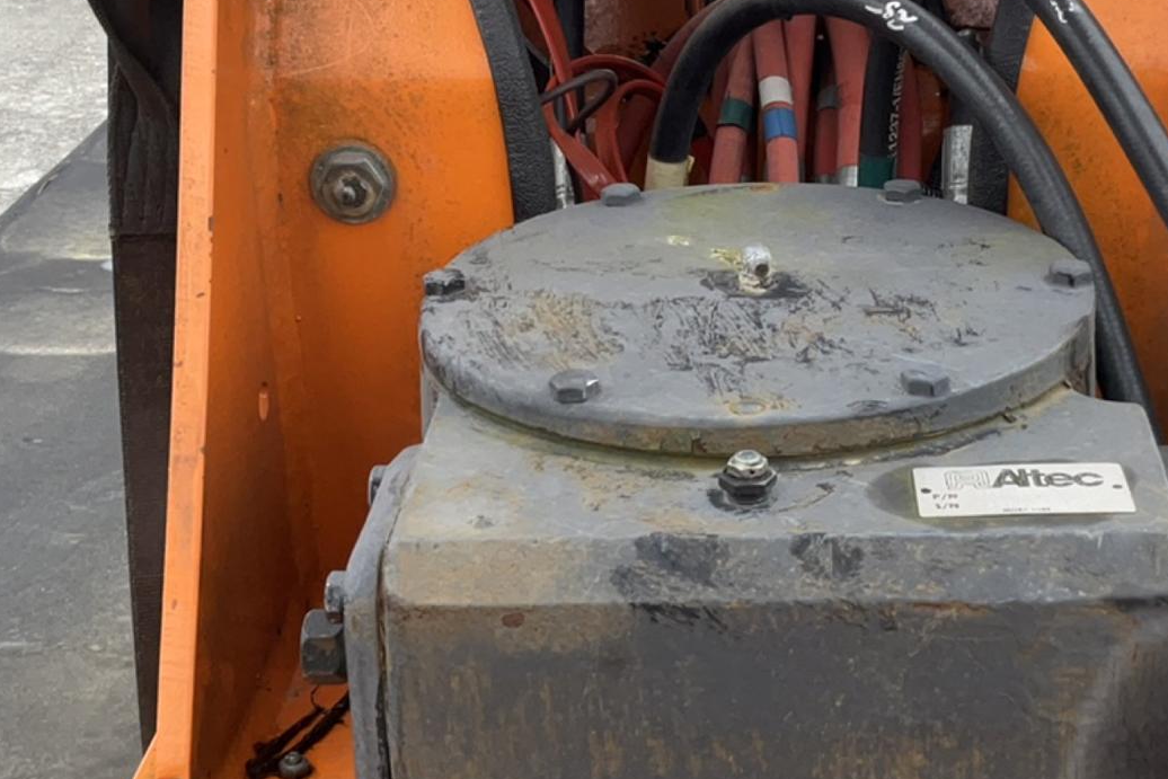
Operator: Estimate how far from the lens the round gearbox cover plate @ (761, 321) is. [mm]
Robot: ~1247 millimetres
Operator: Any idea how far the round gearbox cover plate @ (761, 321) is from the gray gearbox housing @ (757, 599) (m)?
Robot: ~0.163 metres
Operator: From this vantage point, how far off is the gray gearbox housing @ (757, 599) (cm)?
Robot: ~111.6 centimetres
